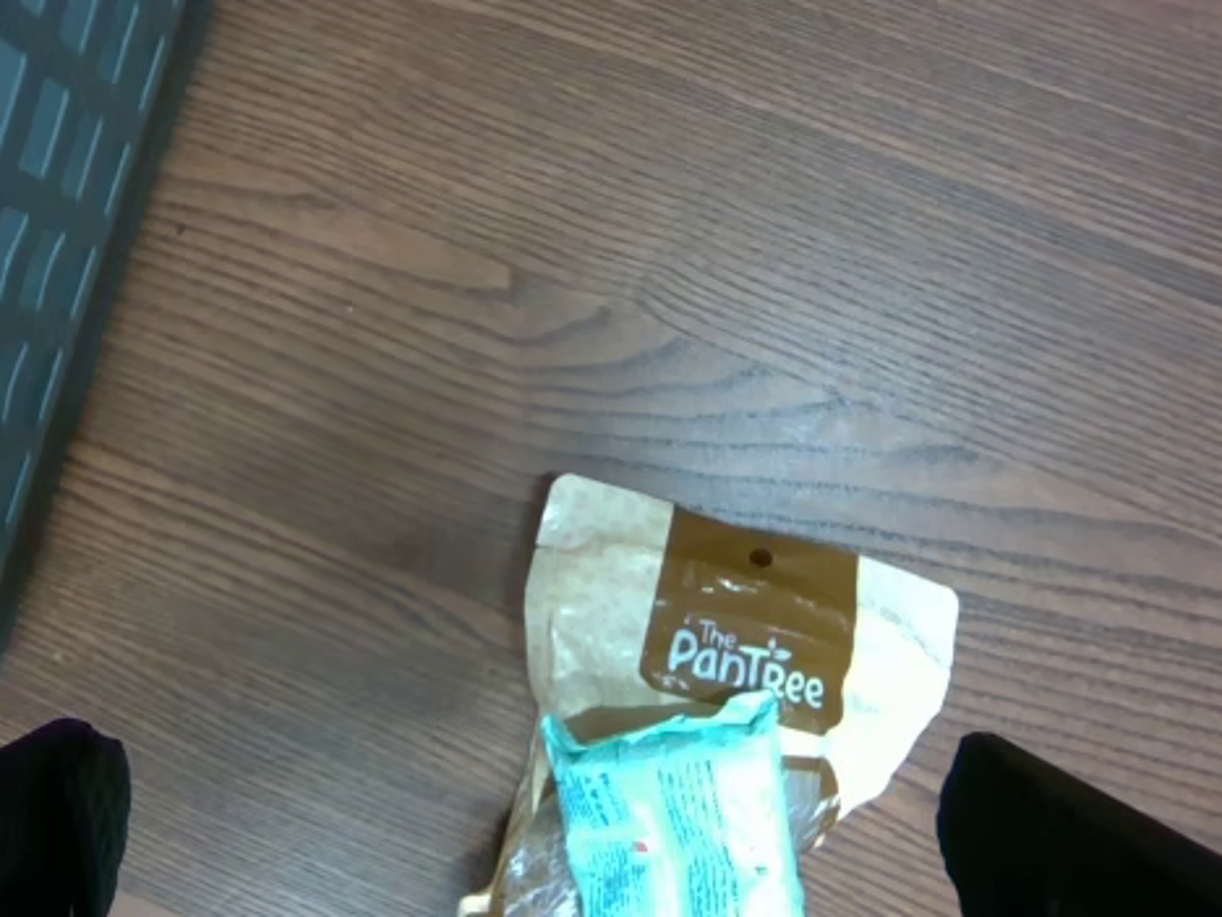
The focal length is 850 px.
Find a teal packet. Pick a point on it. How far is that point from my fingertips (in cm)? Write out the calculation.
Where the fingertips would meet: at (514, 772), depth: about 9.5 cm
Teal packet: at (672, 798), depth: about 26.6 cm
Forward = object depth - fingertip depth = 26.6 - 9.5 = 17.1 cm
Right of the fingertips: about 4.8 cm
Down from the fingertips: about 6.9 cm
Total distance = sqrt(forward^2 + right^2 + down^2) = sqrt(17.1^2 + 4.8^2 + 6.9^2) = 19.1 cm
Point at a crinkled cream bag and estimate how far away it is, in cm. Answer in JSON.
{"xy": [690, 610], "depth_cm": 28.3}
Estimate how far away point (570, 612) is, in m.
0.289
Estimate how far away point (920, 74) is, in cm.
31.1
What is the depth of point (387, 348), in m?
0.322
